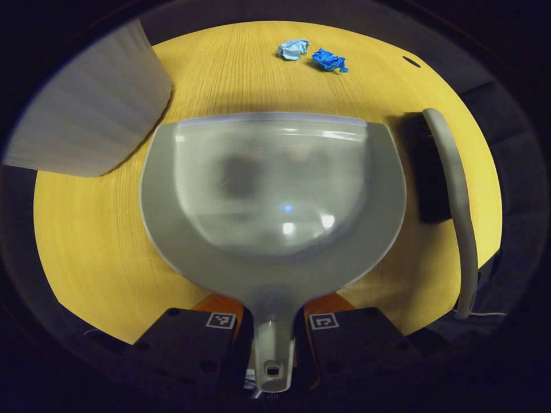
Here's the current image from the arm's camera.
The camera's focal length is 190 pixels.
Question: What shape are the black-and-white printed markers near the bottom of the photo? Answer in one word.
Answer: Square

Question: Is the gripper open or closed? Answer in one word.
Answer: Closed

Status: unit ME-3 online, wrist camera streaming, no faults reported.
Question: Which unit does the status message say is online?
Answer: The unit that is online is ME-3.

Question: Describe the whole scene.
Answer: A grey dustpan is in the middle of the view, above a yellowish wooden table. Two crumpled blue pieces, one light and one darker, lie near the far edge of the table. A whitish container stands on the left, and a brush with dark bristles and a grey handle is on the right.

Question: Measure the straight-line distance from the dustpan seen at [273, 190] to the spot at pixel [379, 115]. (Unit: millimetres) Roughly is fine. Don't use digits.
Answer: one hundred seventy-five millimetres

